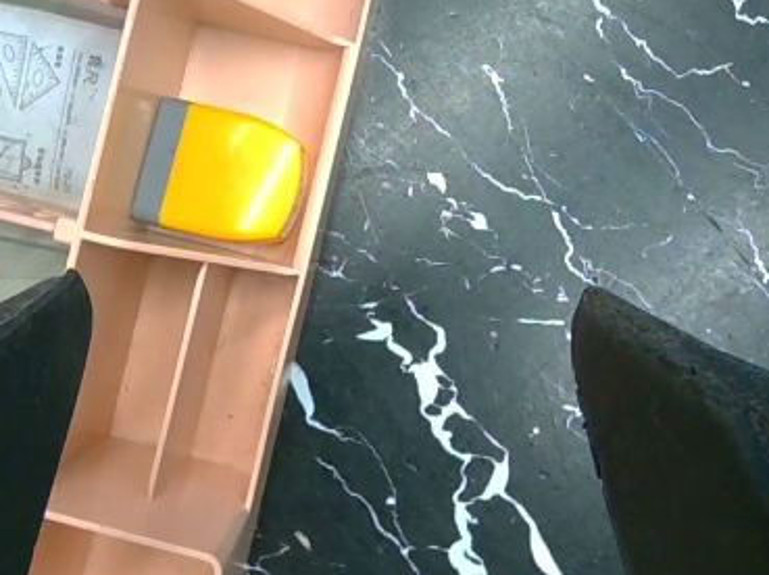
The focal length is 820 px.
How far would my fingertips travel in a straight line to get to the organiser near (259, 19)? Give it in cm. approx. 14.3 cm
